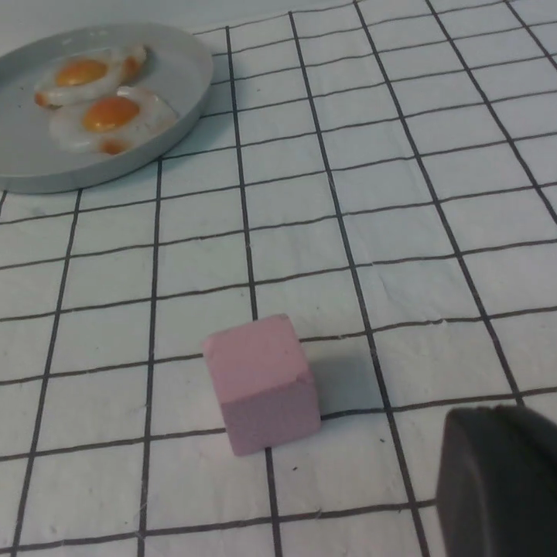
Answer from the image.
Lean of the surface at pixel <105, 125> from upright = 78 degrees
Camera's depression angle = 44 degrees
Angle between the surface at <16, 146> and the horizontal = 2 degrees
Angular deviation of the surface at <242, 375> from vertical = 89 degrees
